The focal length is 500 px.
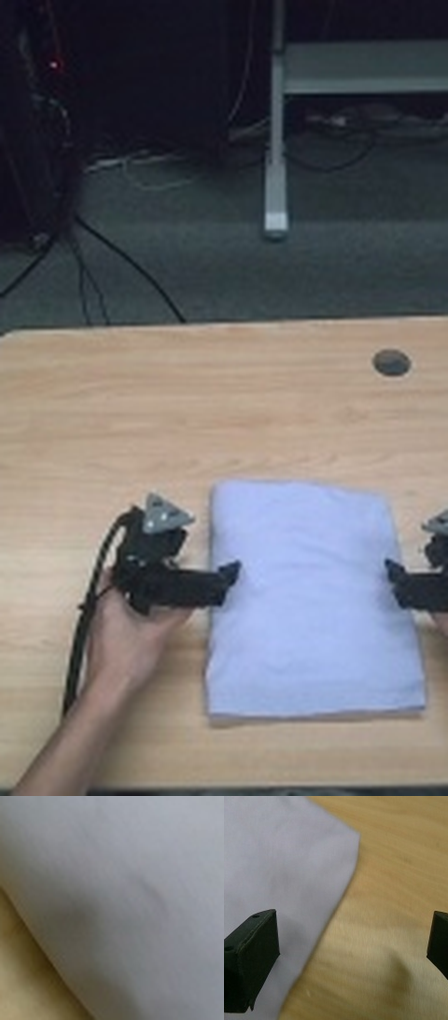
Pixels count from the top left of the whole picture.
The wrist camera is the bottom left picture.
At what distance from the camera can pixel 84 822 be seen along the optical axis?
0.410ft

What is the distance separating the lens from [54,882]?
0.12m

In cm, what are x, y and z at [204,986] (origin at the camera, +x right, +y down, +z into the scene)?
(2.1, 1.8, 11.5)

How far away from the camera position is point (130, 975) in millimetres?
118

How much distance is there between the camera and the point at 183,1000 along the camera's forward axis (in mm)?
114

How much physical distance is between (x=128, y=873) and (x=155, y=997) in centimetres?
3.0

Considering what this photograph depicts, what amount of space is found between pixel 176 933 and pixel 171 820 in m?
0.03

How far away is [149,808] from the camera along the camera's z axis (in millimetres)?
131

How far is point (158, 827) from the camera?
12.9 centimetres

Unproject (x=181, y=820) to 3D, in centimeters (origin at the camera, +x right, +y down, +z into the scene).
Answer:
(1.7, -2.2, 13.2)

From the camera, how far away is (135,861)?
0.403 feet

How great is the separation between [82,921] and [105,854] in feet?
0.06

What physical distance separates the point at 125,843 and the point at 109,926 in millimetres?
21

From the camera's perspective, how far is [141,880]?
0.12 meters

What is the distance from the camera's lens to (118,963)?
11.9 centimetres

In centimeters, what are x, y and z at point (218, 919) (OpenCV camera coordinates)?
(2.5, 0.3, 12.1)
